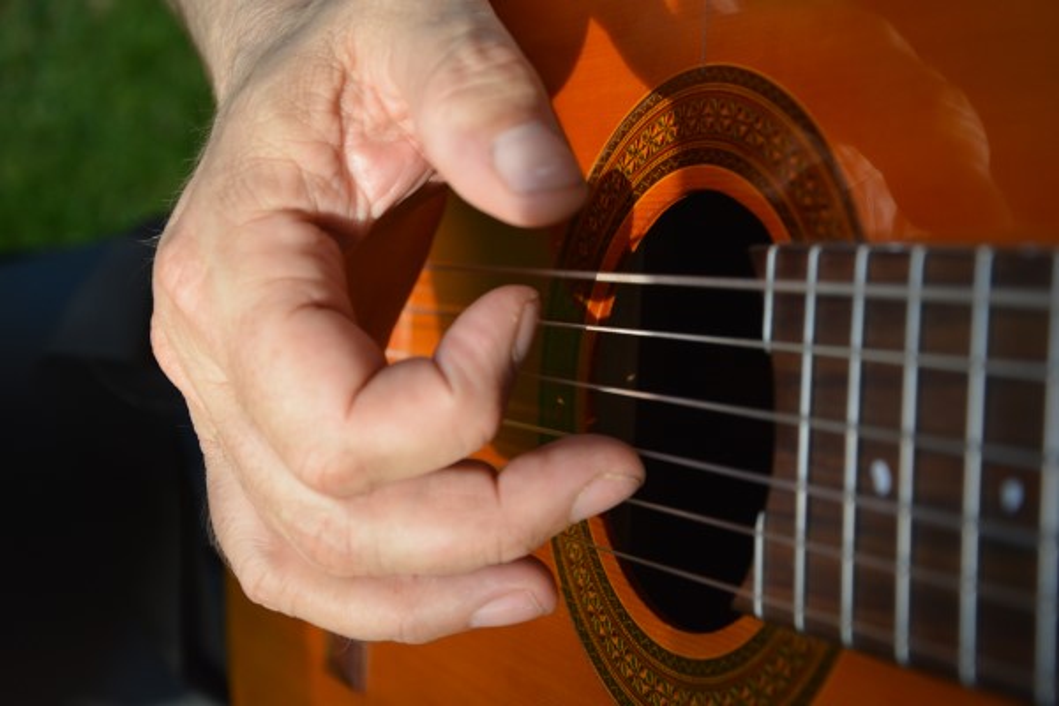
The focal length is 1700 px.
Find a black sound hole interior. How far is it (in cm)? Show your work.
Pixel: (682, 424)
Endpoints: (685, 629), (692, 195)
Apparent span = √((692 − 685)² + (629 − 195)²) = 434 px
Actual span ≈ 8.5 cm
Depth = focal length × actual span / apparent span = 1700 × 8.5 / 434 = 33.3 cm
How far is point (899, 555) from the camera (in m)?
0.251
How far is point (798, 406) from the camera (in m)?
0.265
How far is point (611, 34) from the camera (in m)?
0.313
